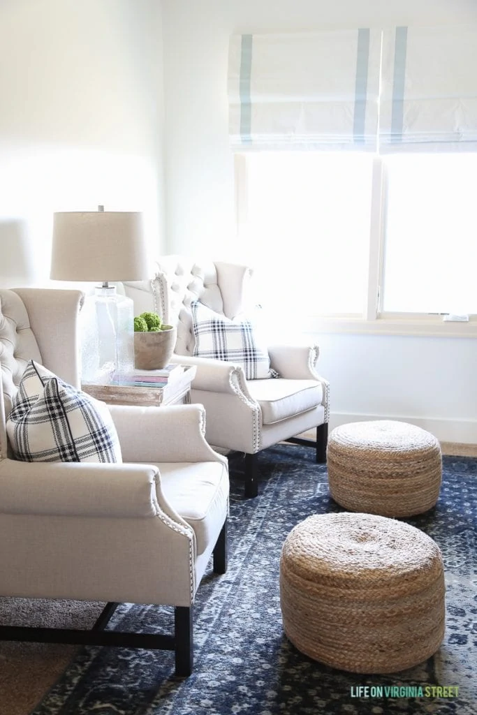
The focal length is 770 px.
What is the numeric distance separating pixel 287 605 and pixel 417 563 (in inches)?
16.0

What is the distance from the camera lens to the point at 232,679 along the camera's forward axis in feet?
7.14

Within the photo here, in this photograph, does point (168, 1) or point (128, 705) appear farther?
point (168, 1)

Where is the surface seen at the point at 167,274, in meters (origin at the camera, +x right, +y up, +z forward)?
(-0.34, 0.40, 3.73)

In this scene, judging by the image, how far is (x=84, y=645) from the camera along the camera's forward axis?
2350 mm

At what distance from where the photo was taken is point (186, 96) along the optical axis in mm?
4477

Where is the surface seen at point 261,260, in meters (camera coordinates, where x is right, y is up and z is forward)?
(0.14, 0.57, 4.56)

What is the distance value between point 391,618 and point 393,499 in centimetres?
110

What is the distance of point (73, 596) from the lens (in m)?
2.16

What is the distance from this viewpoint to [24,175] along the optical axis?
2.99 meters

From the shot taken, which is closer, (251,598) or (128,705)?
(128,705)

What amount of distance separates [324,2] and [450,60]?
0.75m

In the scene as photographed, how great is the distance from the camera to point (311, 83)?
4207mm

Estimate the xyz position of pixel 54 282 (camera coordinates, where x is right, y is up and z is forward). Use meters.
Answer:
(-0.78, 0.32, 3.28)

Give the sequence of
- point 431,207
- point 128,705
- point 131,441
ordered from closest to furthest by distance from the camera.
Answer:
point 128,705 → point 131,441 → point 431,207

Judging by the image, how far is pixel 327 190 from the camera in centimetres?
440

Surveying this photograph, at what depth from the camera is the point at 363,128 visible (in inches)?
165

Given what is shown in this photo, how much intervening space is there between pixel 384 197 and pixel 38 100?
6.79 feet

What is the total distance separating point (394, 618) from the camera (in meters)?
2.13

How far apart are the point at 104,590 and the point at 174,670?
322 mm

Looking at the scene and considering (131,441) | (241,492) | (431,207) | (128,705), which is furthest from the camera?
(431,207)

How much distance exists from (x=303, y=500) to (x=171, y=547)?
145 cm

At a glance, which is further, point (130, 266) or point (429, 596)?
point (130, 266)
